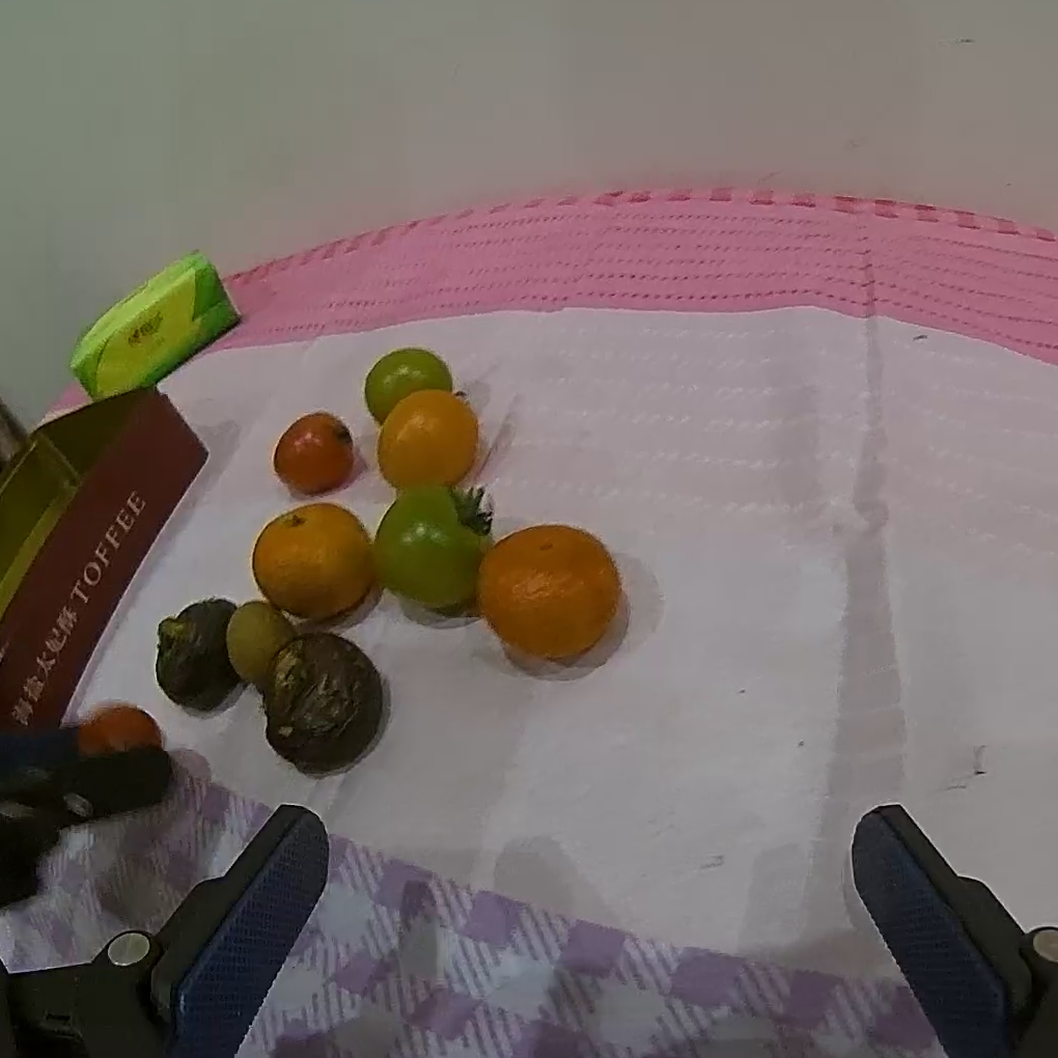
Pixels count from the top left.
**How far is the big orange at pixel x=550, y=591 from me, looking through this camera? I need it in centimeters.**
Around 15.5 cm.

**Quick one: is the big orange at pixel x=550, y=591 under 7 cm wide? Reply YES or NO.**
YES.

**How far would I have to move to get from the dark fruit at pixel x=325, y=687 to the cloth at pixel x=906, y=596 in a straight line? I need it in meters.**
Close to 0.160 m.

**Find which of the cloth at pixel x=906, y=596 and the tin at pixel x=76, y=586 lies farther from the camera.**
That's the tin.

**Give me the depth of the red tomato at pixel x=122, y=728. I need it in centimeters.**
Maybe 15.0 cm.

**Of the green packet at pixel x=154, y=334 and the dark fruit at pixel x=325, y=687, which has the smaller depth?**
It looks like the dark fruit is nearer.

